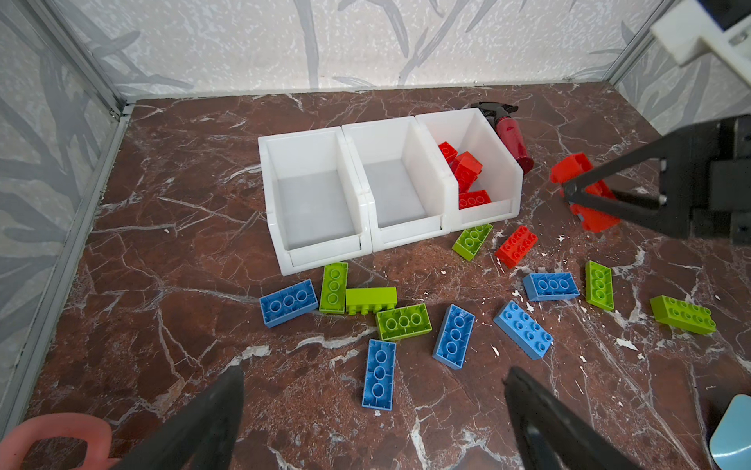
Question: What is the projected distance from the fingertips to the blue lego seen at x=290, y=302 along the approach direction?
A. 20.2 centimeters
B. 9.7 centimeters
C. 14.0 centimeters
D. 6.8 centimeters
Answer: A

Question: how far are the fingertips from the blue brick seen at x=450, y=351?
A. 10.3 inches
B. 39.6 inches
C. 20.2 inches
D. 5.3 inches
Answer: A

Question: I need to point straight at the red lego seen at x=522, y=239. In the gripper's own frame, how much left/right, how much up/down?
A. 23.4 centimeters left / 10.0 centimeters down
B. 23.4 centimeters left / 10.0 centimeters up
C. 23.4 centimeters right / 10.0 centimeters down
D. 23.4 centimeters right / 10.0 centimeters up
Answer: C

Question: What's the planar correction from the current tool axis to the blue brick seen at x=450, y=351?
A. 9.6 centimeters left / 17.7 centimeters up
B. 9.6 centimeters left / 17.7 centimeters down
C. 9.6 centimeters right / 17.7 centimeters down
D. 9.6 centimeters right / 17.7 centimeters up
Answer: C

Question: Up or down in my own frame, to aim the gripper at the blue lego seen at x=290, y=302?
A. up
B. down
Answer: B

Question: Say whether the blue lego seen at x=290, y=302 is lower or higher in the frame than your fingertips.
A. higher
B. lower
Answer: A

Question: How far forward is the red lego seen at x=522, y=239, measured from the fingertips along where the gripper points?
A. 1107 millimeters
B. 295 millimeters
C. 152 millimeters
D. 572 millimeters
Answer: B

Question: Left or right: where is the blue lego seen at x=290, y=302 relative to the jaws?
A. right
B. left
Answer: B

